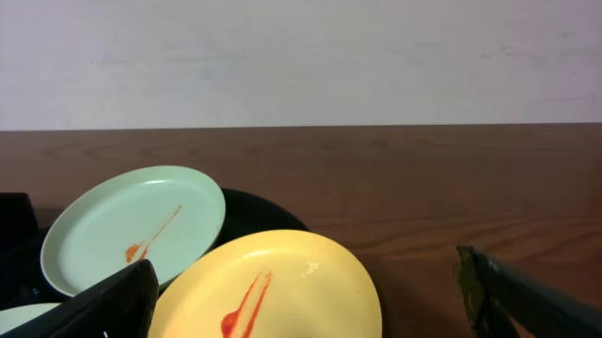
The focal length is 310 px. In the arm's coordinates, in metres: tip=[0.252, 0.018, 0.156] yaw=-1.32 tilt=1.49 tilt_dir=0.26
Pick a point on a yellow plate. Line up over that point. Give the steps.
Yellow plate: pixel (281, 287)
Spot straight below the gripper: below the image
Error right in the image: about -0.022 m
Error up in the image: about 0.116 m
Image right, in the arm's axes = (cos(yaw), sin(yaw)) = (cos(-1.32), sin(-1.32)) = (0.248, -0.969)
Image up, in the arm's axes = (-sin(yaw), cos(yaw)) = (0.969, 0.248)
Move = error right * image right + error up * image up = -0.022 * (0.248, -0.969) + 0.116 * (0.969, 0.248) = (0.107, 0.050) m
New position = tip + move = (0.252, 0.018) + (0.107, 0.050) = (0.359, 0.068) m
Length of the move = sqrt(0.107^2 + 0.050^2) = 0.118 m
Lined up before the move (within 0.02 m)? 0.118 >= 0.02, so no
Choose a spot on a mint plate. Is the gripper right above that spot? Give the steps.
Mint plate: pixel (132, 230)
Spot straight below the gripper: below the image
Error right in the image: about -0.194 m
Error up in the image: about 0.193 m
Image right, in the arm's axes = (cos(yaw), sin(yaw)) = (cos(-1.32), sin(-1.32)) = (0.248, -0.969)
Image up, in the arm's axes = (-sin(yaw), cos(yaw)) = (0.969, 0.248)
Move = error right * image right + error up * image up = -0.194 * (0.248, -0.969) + 0.193 * (0.969, 0.248) = (0.139, 0.236) m
New position = tip + move = (0.252, 0.018) + (0.139, 0.236) = (0.391, 0.254) m
Length of the move = sqrt(0.139^2 + 0.236^2) = 0.274 m
Lined up (within 0.02 m)? 0.274 >= 0.02, so no
